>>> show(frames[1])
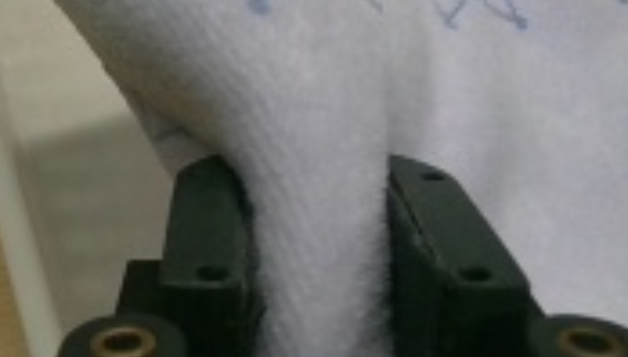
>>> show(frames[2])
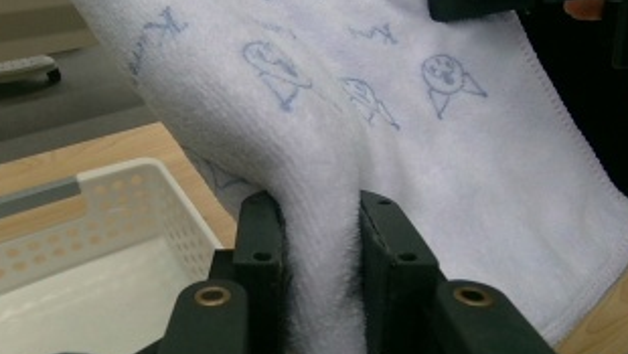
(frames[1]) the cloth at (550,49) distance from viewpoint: 0.15 meters
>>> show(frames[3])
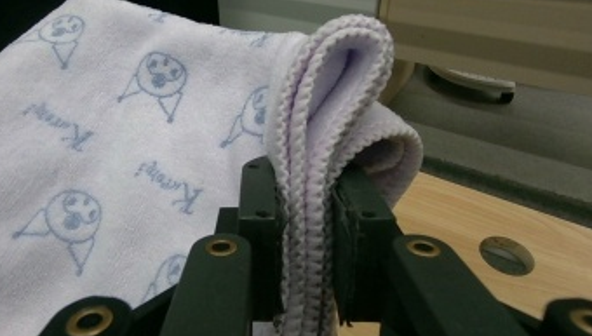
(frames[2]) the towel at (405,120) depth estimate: 0.17 meters
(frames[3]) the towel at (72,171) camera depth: 0.12 meters
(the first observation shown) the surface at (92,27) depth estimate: 0.09 meters
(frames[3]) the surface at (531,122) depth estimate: 1.64 meters
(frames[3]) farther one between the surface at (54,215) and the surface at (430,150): The surface at (430,150)
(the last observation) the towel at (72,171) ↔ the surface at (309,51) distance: 0.09 meters
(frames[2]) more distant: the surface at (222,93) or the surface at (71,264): The surface at (71,264)
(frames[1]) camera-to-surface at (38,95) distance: 0.25 meters
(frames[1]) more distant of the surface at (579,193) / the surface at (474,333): The surface at (579,193)
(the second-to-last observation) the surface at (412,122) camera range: 0.17 meters
